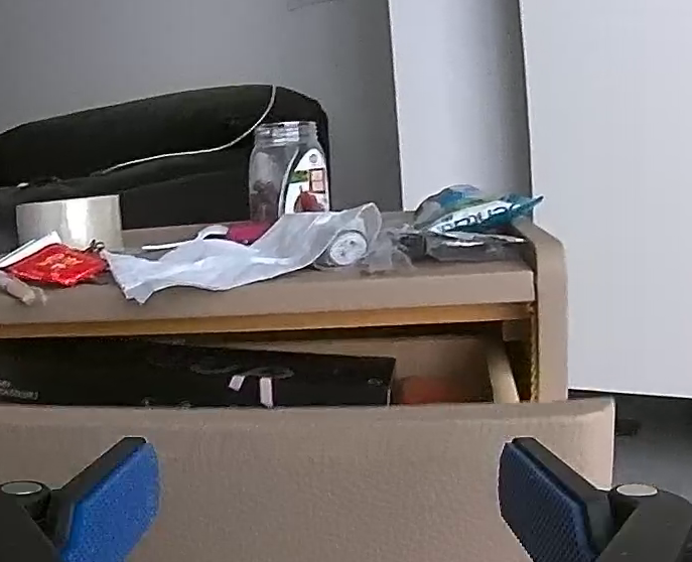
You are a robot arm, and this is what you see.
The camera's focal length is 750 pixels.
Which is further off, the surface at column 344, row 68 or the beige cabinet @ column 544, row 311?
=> the surface at column 344, row 68
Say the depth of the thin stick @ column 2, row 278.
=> 17.9 inches
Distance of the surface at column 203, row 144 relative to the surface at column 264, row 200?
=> 44.3 inches
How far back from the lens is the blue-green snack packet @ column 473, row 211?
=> 21.5 inches
